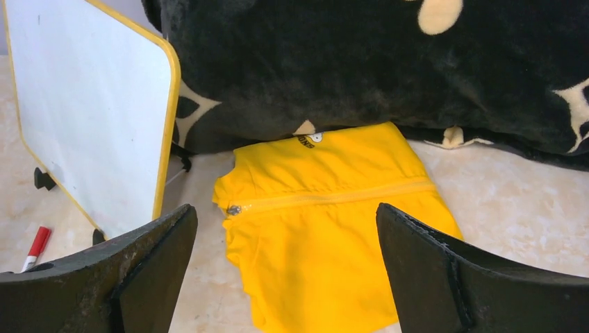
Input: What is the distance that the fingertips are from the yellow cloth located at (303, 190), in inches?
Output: Approximately 8.5 in.
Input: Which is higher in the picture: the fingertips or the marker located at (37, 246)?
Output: In the picture, the fingertips appear higher than the marker located at (37, 246).
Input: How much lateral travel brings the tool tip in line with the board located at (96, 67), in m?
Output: It comes to 0.190 m to the left.
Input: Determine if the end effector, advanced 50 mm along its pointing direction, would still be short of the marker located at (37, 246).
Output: yes
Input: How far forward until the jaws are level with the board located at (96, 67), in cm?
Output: 18.4 cm.
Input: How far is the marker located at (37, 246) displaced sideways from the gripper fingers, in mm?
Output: About 350 mm to the left.
